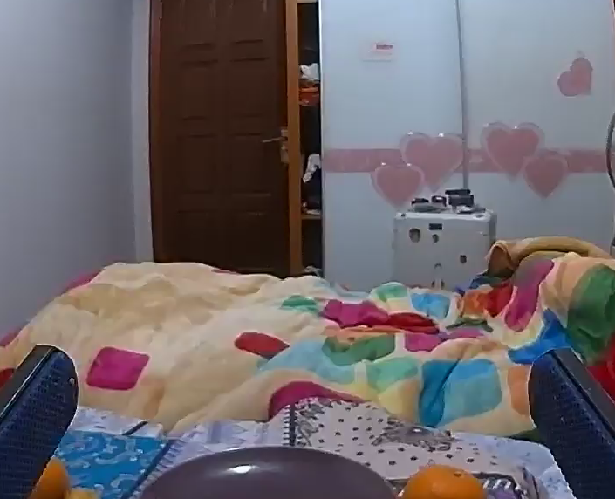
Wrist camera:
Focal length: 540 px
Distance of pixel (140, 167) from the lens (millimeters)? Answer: 2986 mm.
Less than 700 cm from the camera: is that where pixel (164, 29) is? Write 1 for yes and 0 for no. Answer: 1
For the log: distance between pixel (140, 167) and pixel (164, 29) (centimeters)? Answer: 82 cm.
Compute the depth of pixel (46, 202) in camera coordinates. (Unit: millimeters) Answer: 2080 mm.
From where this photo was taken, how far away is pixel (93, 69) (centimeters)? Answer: 244 cm.
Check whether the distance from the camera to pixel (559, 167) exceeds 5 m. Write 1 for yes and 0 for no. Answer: 0
